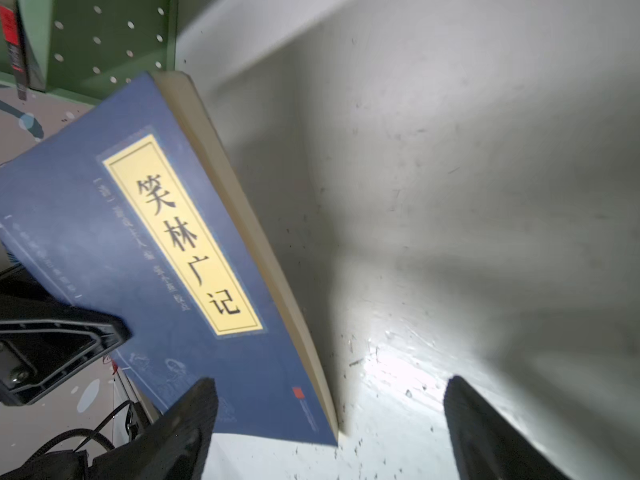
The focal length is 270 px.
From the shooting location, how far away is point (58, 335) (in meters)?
0.173

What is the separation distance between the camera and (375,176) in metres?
0.138

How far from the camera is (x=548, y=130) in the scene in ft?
0.292

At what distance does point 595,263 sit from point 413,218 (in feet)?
0.206

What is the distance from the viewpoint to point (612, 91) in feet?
0.256

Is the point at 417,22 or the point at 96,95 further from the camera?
the point at 96,95

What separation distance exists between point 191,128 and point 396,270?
0.347ft

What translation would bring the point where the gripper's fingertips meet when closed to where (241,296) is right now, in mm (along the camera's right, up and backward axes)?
(-41, 25, -33)

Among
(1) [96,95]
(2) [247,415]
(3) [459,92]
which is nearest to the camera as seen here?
(3) [459,92]

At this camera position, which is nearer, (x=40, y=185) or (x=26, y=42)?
(x=40, y=185)

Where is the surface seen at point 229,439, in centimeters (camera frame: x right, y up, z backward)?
(-8.3, -17.2, -25.5)

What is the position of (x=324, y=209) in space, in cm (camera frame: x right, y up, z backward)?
(0.3, 1.7, -16.5)

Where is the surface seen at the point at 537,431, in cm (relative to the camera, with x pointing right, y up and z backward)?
(7.8, -6.4, -9.4)

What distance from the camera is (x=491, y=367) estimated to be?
0.104m

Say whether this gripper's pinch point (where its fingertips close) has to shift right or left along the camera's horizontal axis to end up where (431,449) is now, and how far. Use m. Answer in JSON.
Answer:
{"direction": "right", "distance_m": 0.046}

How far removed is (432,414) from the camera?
0.395 ft

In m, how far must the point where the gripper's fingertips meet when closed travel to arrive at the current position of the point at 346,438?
0.084

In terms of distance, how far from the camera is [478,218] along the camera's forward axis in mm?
105

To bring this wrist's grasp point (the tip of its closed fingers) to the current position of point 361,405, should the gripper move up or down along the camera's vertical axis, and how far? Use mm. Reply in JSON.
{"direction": "down", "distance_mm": 35}

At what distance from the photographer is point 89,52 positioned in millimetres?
305

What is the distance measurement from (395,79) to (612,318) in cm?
12.0

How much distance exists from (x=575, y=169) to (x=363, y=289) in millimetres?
98

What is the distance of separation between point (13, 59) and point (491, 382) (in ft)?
1.354

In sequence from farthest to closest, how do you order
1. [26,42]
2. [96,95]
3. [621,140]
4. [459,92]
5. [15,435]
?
[15,435] → [96,95] → [26,42] → [459,92] → [621,140]

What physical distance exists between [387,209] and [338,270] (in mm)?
46

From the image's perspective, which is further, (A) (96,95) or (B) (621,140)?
(A) (96,95)

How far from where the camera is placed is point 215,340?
148 millimetres
